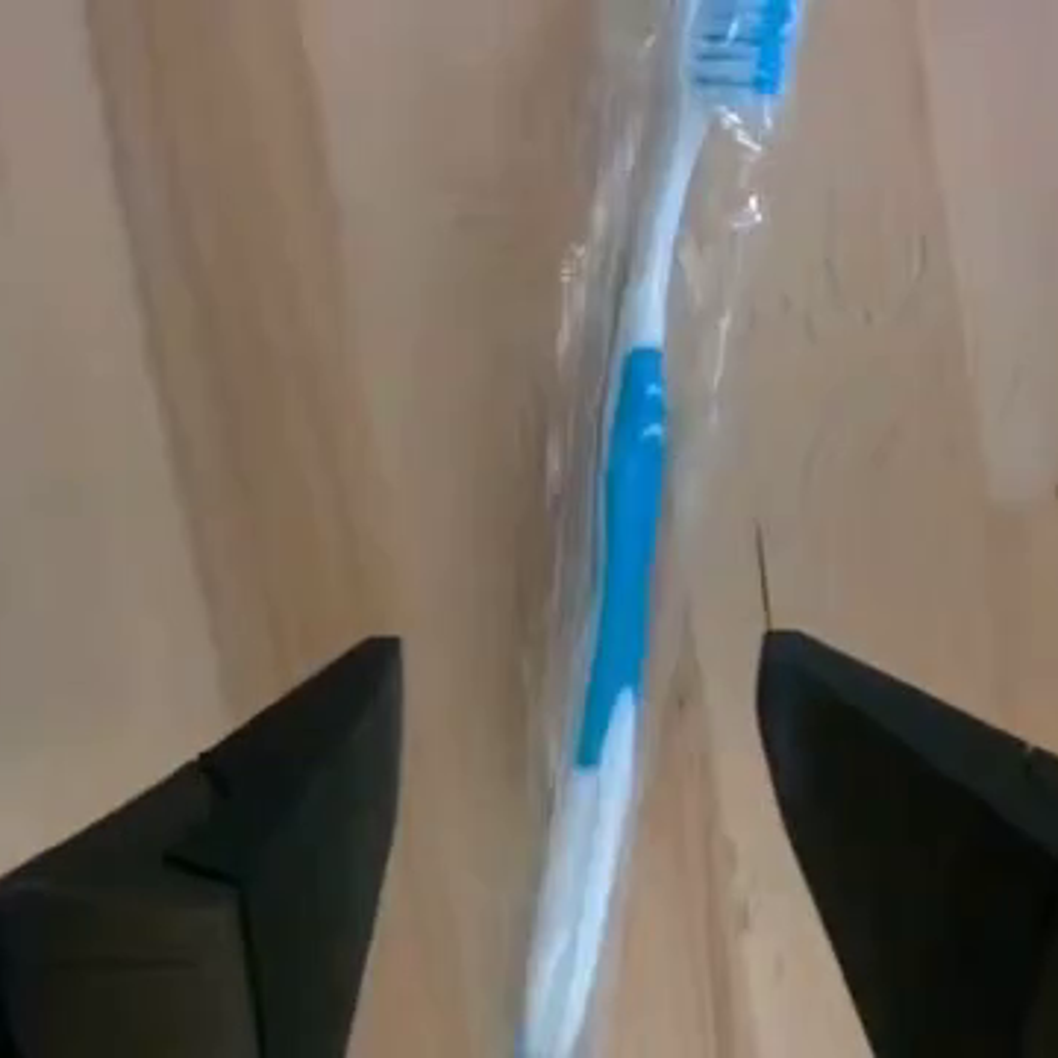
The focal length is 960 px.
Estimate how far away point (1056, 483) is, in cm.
14.0
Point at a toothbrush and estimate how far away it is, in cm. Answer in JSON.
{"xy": [562, 983], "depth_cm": 14.9}
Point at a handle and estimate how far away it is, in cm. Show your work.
Pixel: (636, 451)
Edge pixels: (608, 735), (649, 347)
Apparent span = √((649 - 608)² + (735 - 347)²) = 390 px
Real span ≈ 5.8 cm
Distance from the camera = focal length × real span / apparent span = 960 × 5.8 / 390 = 14.3 cm
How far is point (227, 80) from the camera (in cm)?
14.4
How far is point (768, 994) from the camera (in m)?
0.150
